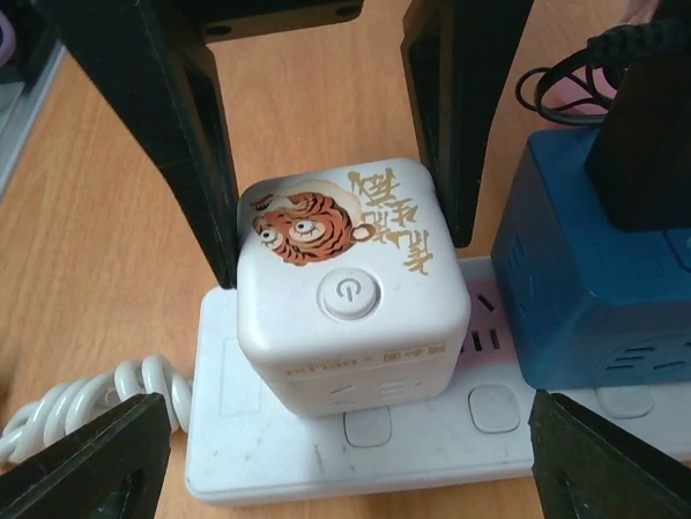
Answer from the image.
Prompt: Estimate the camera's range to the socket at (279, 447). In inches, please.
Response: roughly 5.8 in

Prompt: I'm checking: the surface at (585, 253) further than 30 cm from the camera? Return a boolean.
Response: false

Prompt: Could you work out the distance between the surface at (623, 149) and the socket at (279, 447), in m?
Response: roughly 0.129 m

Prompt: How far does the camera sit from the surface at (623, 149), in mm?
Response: roughly 106 mm

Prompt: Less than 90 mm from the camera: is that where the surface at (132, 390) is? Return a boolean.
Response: false

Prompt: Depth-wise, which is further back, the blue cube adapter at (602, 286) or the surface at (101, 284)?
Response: the surface at (101, 284)

